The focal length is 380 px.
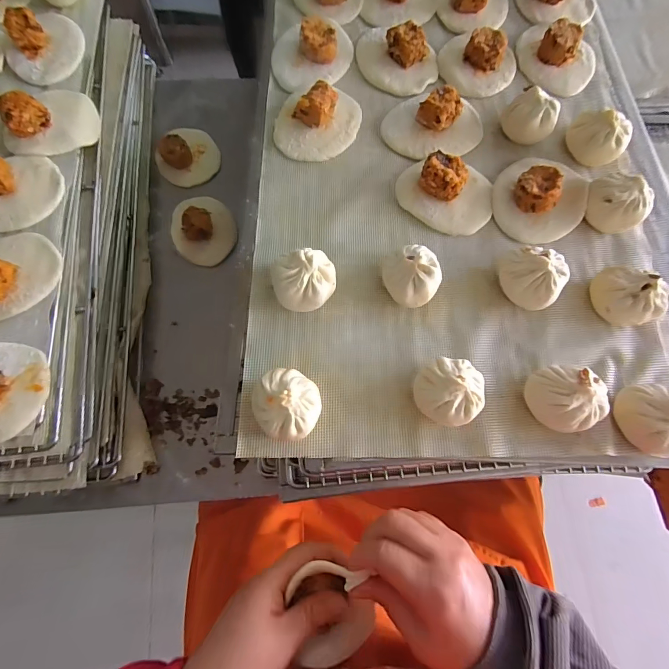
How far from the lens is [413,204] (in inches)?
14.85

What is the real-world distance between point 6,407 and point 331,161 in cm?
38.2

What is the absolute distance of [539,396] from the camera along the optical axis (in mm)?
303

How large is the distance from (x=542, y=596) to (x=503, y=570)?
0.032m

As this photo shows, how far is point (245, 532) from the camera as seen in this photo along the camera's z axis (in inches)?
17.85

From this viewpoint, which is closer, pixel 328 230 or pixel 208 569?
pixel 328 230

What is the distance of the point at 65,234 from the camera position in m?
0.394

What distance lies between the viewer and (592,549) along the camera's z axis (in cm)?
123.3

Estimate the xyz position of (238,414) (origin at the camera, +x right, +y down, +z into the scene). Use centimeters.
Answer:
(-8.0, 6.7, 31.5)

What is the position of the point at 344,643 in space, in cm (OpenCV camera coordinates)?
(0.8, 24.0, 29.3)

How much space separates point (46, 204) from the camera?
0.396 m

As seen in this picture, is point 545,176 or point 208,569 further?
point 208,569

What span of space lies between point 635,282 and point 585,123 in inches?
7.09

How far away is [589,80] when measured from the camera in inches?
17.09

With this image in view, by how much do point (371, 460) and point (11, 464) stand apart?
327 millimetres

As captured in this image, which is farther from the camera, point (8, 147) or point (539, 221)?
point (8, 147)

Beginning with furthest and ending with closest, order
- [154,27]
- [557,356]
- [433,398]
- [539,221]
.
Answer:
[154,27]
[539,221]
[557,356]
[433,398]

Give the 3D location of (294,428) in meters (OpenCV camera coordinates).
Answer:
(-0.030, 0.070, 0.282)

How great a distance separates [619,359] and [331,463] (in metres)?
0.272

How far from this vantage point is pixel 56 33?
1.520 ft

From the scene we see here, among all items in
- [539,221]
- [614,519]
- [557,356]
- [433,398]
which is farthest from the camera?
[614,519]

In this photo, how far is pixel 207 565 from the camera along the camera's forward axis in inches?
17.67

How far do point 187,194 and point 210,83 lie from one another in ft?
0.615
